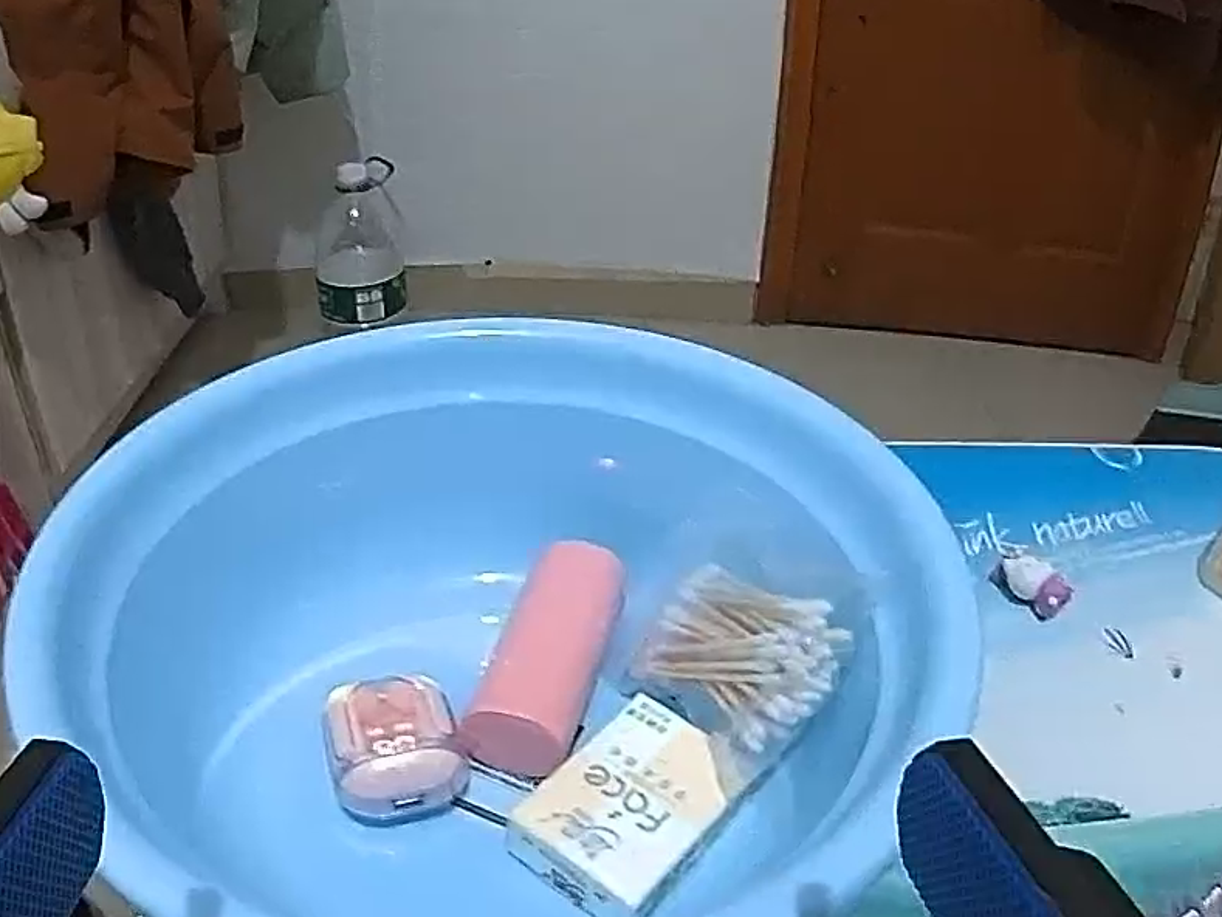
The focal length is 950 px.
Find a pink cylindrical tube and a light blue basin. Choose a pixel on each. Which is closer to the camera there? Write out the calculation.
Pink cylindrical tube: at (532, 696), depth ≈ 29.3 cm
Light blue basin: at (343, 507), depth ≈ 34.9 cm
Comparison: 29.3 < 34.9
Closer to the camera: pink cylindrical tube
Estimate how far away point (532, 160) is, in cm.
162.9
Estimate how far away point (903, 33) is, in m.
1.393
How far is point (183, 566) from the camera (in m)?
0.300
